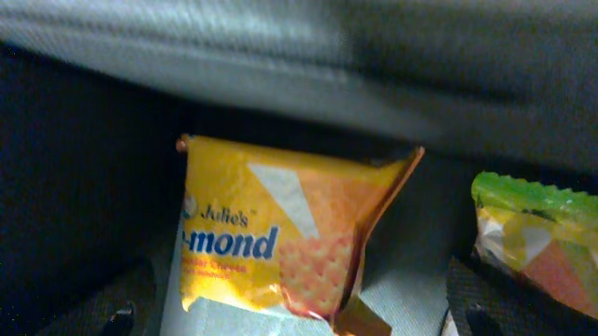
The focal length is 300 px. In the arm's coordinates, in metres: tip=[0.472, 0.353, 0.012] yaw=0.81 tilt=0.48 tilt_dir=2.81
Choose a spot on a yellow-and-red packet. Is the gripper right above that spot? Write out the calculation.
Yellow-and-red packet: pixel (285, 206)
Spot straight below the gripper: (295, 277)
Offset right in the picture ≈ -0.001 m
Offset up in the picture ≈ 0.024 m
Picture right, in the arm's axes = (cos(yaw), sin(yaw)) = (cos(0.81), sin(0.81)) = (0.689, 0.724)
Picture up, in the arm's axes = (-sin(yaw), cos(yaw)) = (-0.724, 0.689)
Move = offset right · picture right + offset up · picture up = -0.001 · (0.689, 0.724) + 0.024 · (-0.724, 0.689) = (-0.018, 0.016) m
New position = tip + move = (0.472, 0.353) + (-0.018, 0.016) = (0.454, 0.369) m
Distance to move = √((-0.018)² + 0.016²) = 0.024 m
Lined up (within 0.02 m)? 0.024 ≥ 0.02, so no
